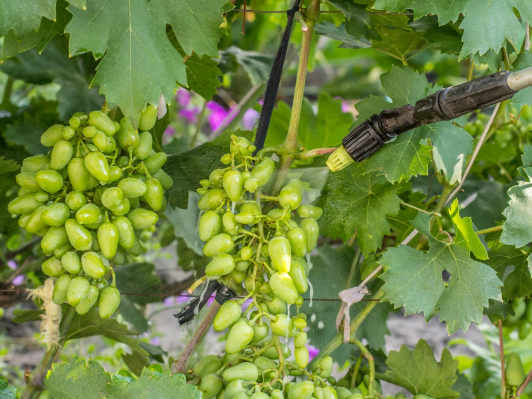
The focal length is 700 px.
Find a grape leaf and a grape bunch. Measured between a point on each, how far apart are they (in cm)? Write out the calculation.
Grape leaf: at (429, 283), depth ≈ 75.2 cm
Grape bunch: at (91, 202), depth ≈ 69.5 cm
Gap across the image ≈ 35.5 cm
Depth gap = 75.2 − 69.5 = 5.7 cm
Distance = √(gap across the image² + depth gap²) = √(35.5² + 5.7²) = 36.0 cm
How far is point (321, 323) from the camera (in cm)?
88.4
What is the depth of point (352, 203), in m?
0.807
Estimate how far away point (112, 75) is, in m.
0.682
